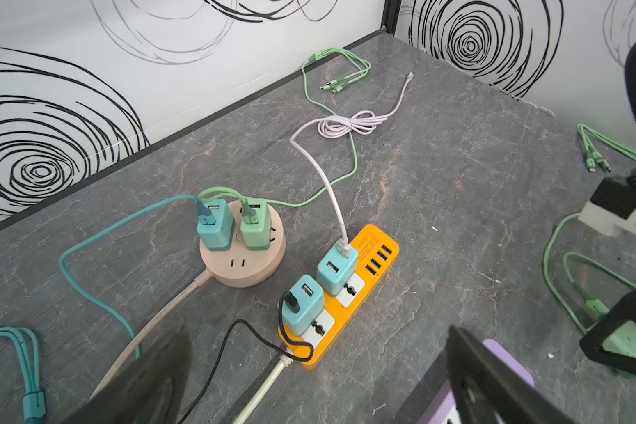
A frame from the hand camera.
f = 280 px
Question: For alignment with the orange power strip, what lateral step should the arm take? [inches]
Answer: right by 2.8 inches

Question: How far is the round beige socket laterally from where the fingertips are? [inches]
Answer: left by 3.4 inches

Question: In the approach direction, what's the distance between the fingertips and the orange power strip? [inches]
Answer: about 7.6 inches

